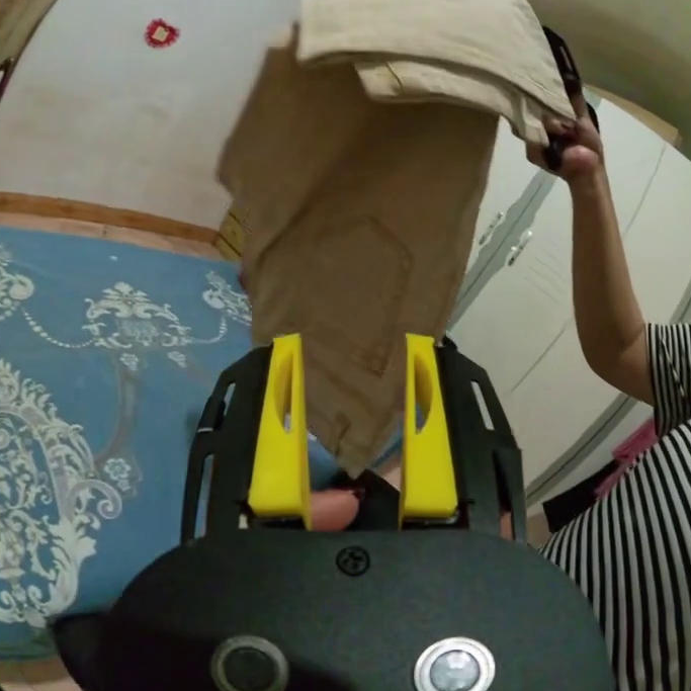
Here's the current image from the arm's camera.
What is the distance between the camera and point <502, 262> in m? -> 1.50 metres.
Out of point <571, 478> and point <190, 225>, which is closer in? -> Point <571, 478>.
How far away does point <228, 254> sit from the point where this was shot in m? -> 2.77 metres.
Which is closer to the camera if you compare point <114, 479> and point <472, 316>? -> Point <114, 479>.
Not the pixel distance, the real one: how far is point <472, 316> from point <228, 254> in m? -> 2.44 metres.
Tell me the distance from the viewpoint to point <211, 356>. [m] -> 0.76 metres.
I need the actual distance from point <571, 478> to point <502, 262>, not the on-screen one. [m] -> 1.47 metres.
